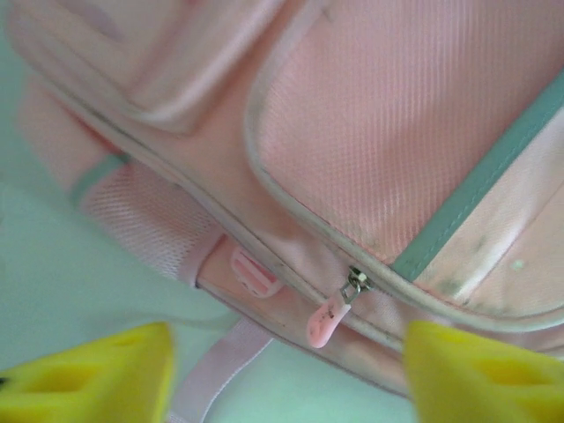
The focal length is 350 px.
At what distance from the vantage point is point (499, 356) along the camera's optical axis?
70 mm

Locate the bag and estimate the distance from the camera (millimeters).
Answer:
(388, 132), 130 millimeters

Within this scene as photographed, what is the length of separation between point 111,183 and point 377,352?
0.570 feet

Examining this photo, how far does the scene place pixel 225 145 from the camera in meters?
0.153

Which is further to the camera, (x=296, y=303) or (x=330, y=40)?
(x=296, y=303)

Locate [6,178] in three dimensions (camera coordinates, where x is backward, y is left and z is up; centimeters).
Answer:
(-27.9, 22.5, 2.6)

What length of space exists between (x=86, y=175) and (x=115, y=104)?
0.066 meters

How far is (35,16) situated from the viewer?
0.189 m

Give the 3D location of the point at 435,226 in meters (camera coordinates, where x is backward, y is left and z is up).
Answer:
(-0.125, -0.056, -0.006)

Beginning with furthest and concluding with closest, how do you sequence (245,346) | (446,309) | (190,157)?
(245,346), (190,157), (446,309)

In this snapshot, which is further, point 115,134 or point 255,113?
point 115,134

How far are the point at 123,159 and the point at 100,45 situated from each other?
6.3cm

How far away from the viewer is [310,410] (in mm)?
220

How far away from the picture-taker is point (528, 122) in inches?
4.86

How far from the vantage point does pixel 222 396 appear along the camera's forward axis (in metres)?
0.229

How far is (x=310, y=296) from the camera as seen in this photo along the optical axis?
0.501 feet

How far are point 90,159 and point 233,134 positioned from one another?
111 millimetres

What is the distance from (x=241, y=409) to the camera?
0.742 ft
